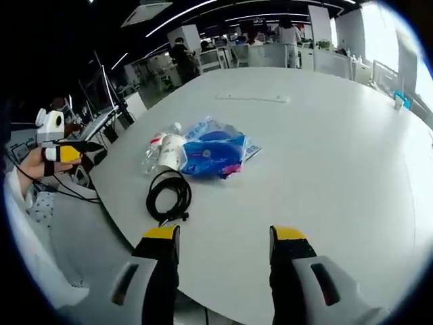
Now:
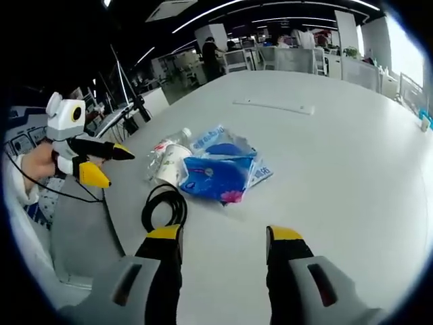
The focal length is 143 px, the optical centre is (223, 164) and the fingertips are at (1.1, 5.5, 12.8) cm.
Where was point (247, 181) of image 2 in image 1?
[243, 154]
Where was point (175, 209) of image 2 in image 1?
[180, 192]
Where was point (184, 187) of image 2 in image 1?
[185, 170]
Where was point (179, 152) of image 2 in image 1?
[176, 140]
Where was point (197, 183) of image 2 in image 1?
[198, 165]
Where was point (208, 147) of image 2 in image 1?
[200, 136]
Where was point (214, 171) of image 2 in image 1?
[211, 152]
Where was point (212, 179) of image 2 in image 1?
[211, 159]
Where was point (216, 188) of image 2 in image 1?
[215, 165]
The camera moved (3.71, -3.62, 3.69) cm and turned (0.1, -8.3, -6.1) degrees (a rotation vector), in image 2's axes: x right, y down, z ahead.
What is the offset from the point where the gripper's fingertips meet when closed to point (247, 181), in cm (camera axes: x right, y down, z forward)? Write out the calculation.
In image 1: (243, 154)
Lens distortion: small
Corrected for the turn = (243, 154) rotated by (-0.1, 8.3, 6.1) degrees = (266, 157)
Disparity in y = 157 − 181 = -24 px
Pixels from centre = 157 − 164 = -7 px
Depth = (focal length × move down − pixels from centre × move ahead) / disparity = (143 × (-3.62) − (-7) × 3.69) / (-24) = (-517.66 − (-25.83)) / (-24) = -491.83 / (-24) = 20.5 cm
Right of the camera ≈ 3.6 cm
Down from the camera ≈ 2.4 cm
Offset = (right, down, depth) − fingertips = (3.6, 2.4, 20.5) − (1.1, 5.5, 12.8) = (2.5, -3.1, 7.7) cm
Between the fingers? no
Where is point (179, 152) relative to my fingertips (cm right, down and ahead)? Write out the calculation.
In image 1: (176, 140)
Lens distortion: small
Corrected for the turn = (176, 140) rotated by (-0.1, 8.3, 6.1) degrees = (201, 137)
Disparity in x = 201 − 179 = 22 px
Pixels from centre = 201 − 223 = -22 px
Depth = (focal length × move right − pixels from centre × move ahead) / disparity = (143 × 3.71 − (-22) × 3.69) / 22 = (530.53 − (-81.18)) / 22 = 611.71 / 22 = 27.8 cm
Right of the camera ≈ -8.8 cm
Down from the camera ≈ -2.6 cm
Offset = (right, down, depth) − fingertips = (-8.8, -2.6, 27.8) − (1.1, 5.5, 12.8) = (-9.9, -8.1, 15.0) cm
Between the fingers? no
